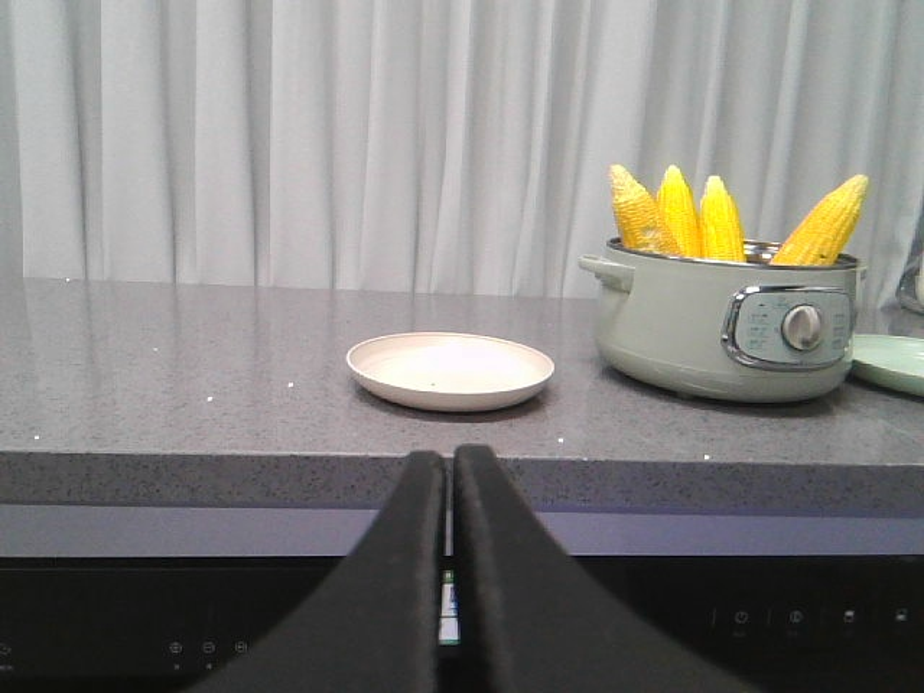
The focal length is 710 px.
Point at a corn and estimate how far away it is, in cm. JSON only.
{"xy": [819, 238], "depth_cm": 69.9}
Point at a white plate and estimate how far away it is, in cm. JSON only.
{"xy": [441, 371], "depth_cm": 69.8}
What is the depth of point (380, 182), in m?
1.089
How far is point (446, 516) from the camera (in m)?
0.109
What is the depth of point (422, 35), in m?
1.062
